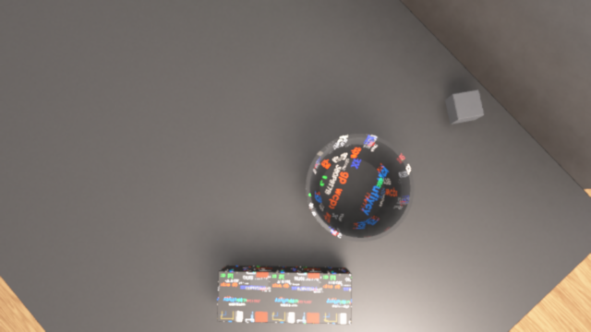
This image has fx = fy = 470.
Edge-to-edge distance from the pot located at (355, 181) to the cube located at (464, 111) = 10.7 centimetres
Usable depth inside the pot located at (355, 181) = 8.9 centimetres
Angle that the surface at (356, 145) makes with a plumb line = 8 deg
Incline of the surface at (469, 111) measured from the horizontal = 1 deg
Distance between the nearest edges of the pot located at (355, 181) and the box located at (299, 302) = 4.2 centimetres
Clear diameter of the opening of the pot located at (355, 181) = 12.3 centimetres
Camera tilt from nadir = 6 deg
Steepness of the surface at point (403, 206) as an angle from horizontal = 86 deg
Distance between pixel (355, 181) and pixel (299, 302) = 18.7 centimetres
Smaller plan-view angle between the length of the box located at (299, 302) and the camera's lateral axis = 1 deg
